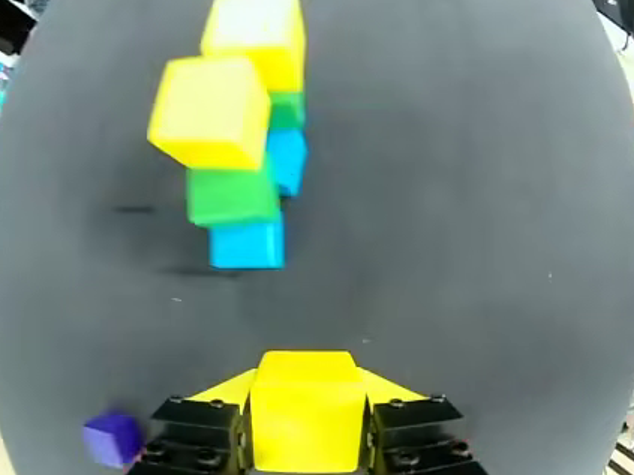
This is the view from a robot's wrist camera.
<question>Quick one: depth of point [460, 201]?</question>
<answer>approx. 17 cm</answer>
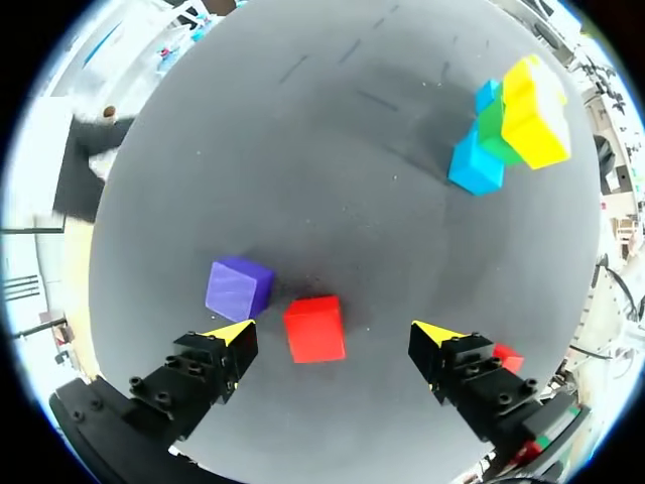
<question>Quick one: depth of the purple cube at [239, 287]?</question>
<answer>approx. 11 cm</answer>
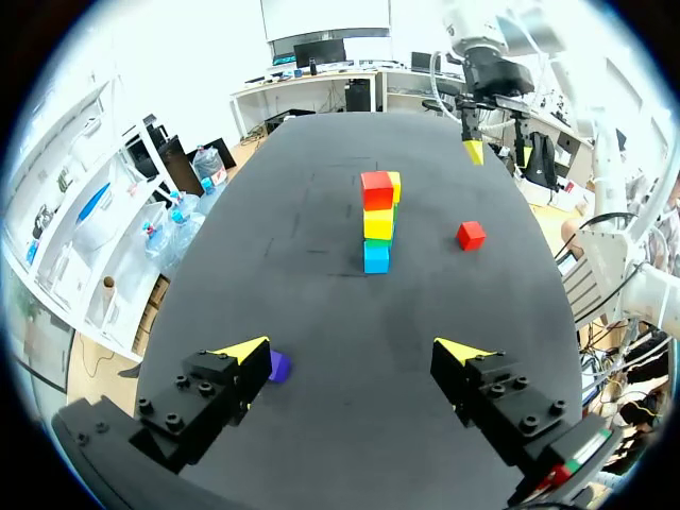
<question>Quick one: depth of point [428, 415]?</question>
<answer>approx. 18 cm</answer>
